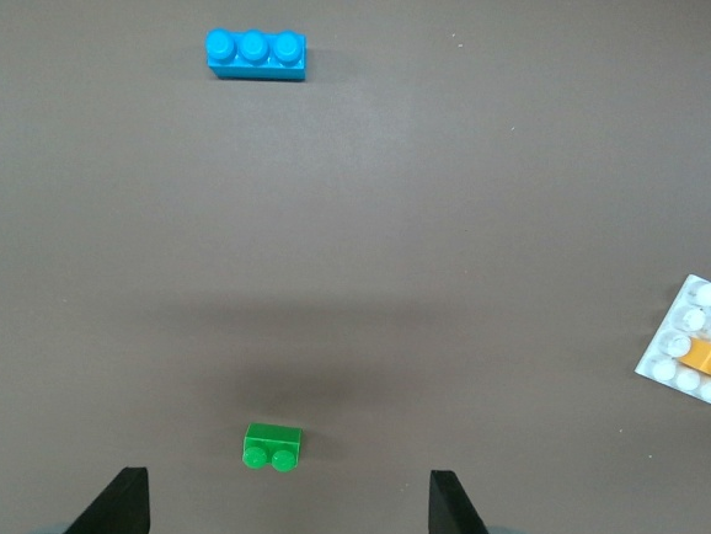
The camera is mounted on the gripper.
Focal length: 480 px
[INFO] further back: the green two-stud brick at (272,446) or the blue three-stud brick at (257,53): The green two-stud brick
